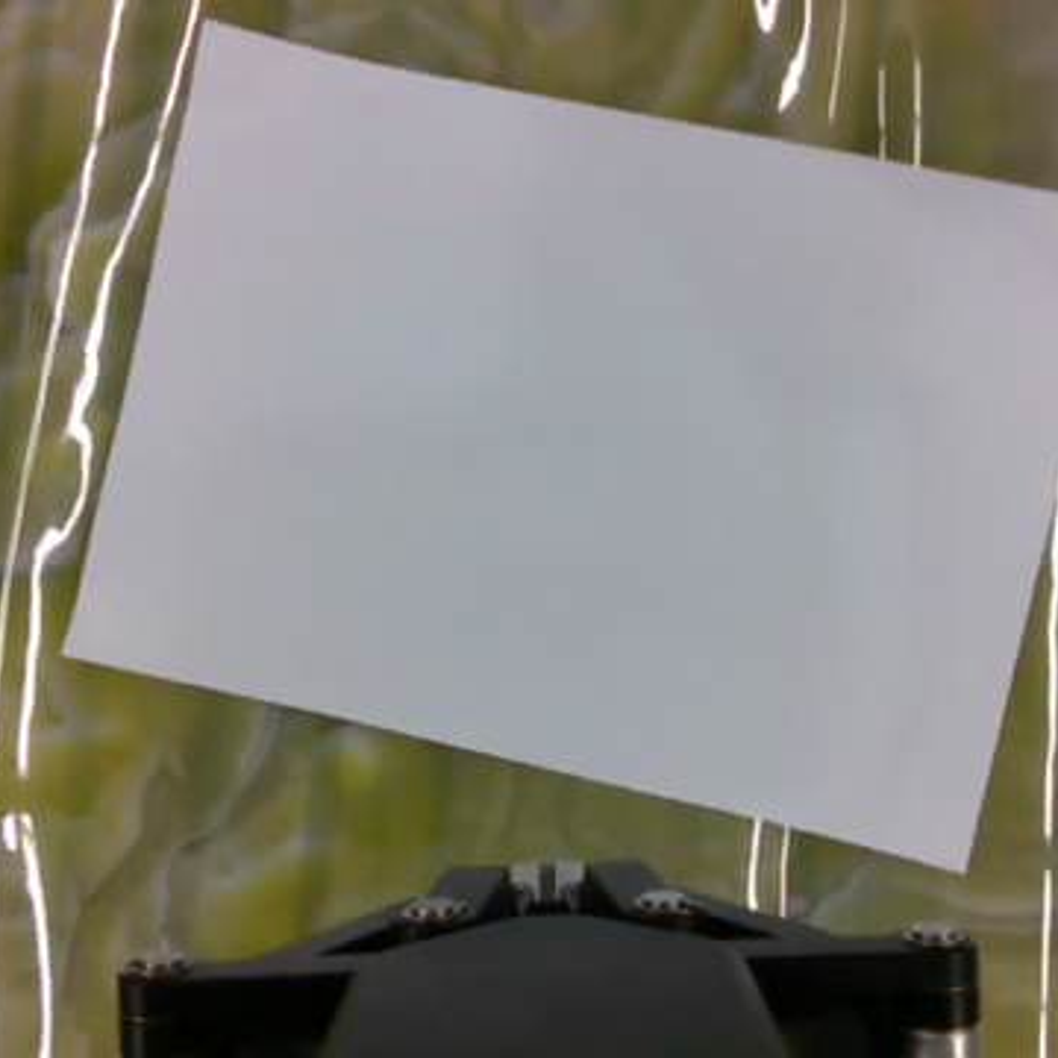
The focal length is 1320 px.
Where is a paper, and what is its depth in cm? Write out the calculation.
Pixel: (609, 380)
Opposite edges: (142, 323), (1042, 540)
Size in the image = √((1042 - 142)² + (540 - 323)²) = 926 px
Real size ≈ 30.2 cm
Distance from the camera = focal length · real size / size in the image = 1320 · 30.2 / 926 = 43.0 cm
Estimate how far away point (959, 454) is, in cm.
42.7
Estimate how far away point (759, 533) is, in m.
0.429
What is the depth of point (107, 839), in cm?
43.9
